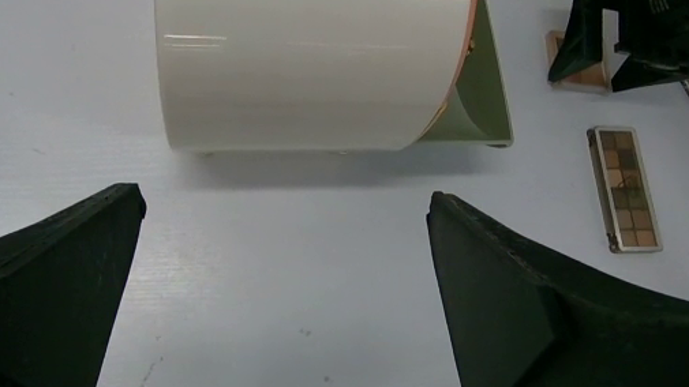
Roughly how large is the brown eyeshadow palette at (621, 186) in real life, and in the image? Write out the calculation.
True span ≈ 12.8 cm
Endpoints: (608, 127), (636, 251)
Span in pixels = sqrt((636 - 608)^2 + (251 - 127)^2) = 127 px
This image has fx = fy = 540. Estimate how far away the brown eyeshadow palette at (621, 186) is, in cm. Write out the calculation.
Distance = focal length * true span / span in pixels = 540 * 12.8 / 127 = 54.4 cm
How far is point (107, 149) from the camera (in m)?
0.454
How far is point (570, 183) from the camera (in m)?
0.535
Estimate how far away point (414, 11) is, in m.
0.281
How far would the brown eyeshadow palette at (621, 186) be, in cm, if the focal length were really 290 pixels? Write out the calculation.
Distance = focal length * true span / span in pixels = 290 * 12.8 / 127 = 29.2 cm
